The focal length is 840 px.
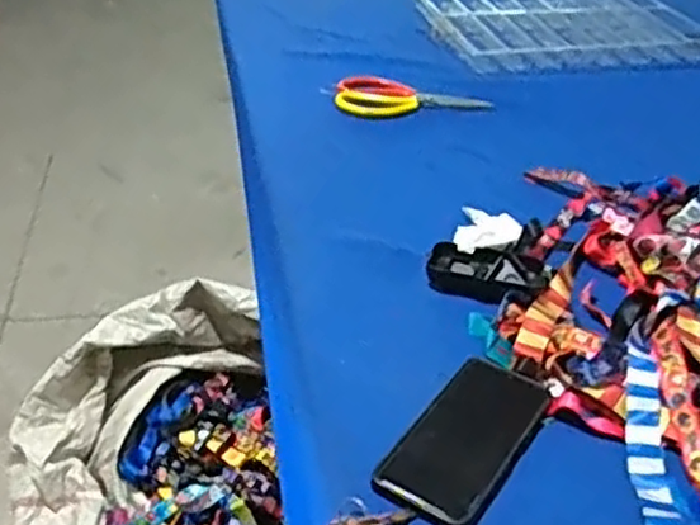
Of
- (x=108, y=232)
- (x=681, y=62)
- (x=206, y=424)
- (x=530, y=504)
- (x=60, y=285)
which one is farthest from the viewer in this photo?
(x=108, y=232)

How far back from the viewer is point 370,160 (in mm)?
1095

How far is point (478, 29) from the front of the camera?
54.89 inches

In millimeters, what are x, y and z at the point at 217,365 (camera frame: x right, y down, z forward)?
(-199, 155, 1269)

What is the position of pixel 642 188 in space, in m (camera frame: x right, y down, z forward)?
(0.337, -0.086, 0.969)

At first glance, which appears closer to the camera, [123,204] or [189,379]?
[189,379]

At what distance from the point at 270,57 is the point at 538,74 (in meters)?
0.421

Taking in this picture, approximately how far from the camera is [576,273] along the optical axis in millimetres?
849

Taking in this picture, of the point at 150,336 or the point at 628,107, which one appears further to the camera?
the point at 628,107

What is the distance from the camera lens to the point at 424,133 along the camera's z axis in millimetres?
1123

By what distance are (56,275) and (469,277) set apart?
151.7cm

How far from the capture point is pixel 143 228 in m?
2.259

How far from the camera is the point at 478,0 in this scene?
1.489 metres

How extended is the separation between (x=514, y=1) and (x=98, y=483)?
41.59 inches

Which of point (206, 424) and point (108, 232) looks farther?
point (108, 232)

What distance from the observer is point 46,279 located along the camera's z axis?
2052 mm

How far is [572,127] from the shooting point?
1.439 m

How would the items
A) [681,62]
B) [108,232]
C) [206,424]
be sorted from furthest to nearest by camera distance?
[108,232], [681,62], [206,424]

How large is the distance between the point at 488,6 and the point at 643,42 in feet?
0.891

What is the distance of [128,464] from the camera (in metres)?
1.128

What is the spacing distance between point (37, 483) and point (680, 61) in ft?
3.872

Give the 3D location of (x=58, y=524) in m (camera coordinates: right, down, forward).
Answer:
(-0.392, 0.353, 1.142)

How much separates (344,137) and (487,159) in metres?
0.190
